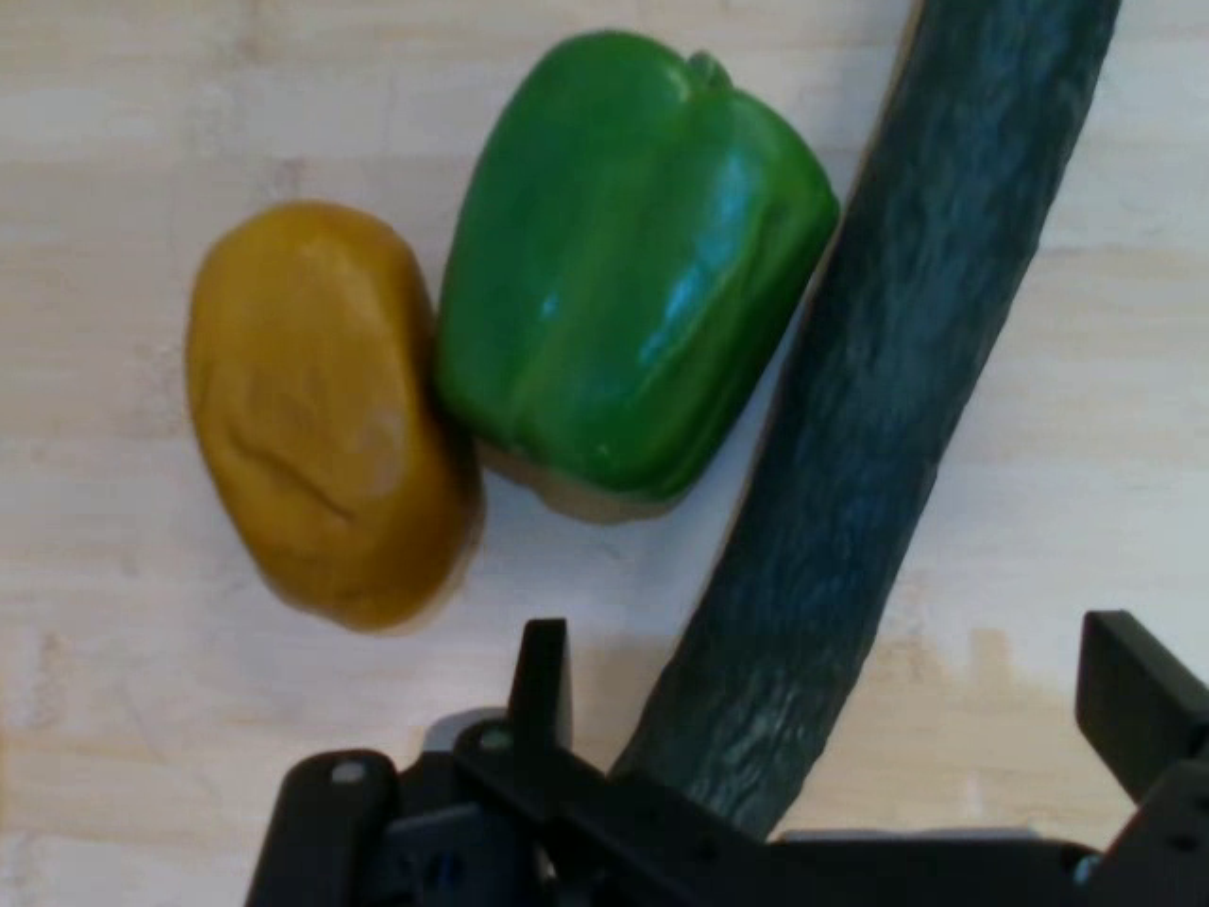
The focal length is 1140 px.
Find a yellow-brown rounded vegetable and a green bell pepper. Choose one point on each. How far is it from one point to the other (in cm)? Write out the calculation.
Yellow-brown rounded vegetable: at (331, 416), depth ≈ 20.9 cm
Green bell pepper: at (633, 263), depth ≈ 20.1 cm
Offset across the image ≈ 6.1 cm
Depth offset = 20.9 - 20.1 = 0.8 cm
Straight-line distance = √(offset across the image² + depth offset²) = √(6.1² + 0.8²) = 6.2 cm
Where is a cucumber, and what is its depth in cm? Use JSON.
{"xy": [909, 380], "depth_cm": 22.1}
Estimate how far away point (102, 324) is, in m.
0.287
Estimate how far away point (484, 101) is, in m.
0.276
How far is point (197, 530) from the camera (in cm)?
27.8
